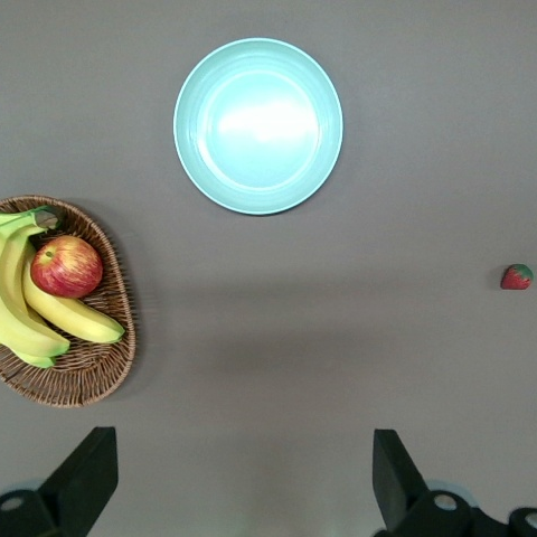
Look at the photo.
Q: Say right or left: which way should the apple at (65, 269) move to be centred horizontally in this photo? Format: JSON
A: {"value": "right"}
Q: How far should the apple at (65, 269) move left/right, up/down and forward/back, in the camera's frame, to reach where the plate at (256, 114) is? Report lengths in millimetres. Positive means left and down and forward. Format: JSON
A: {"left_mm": -223, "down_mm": -184, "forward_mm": 13}
